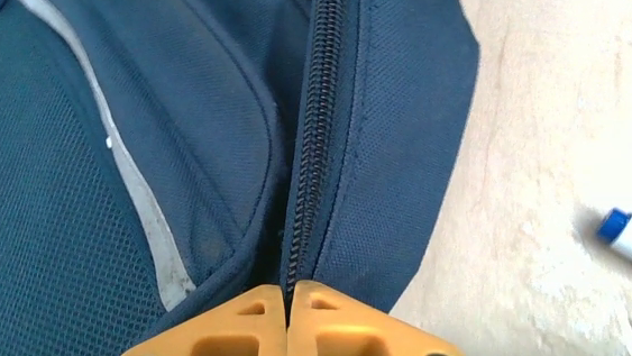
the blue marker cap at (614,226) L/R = right
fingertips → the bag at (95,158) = 9.4 cm
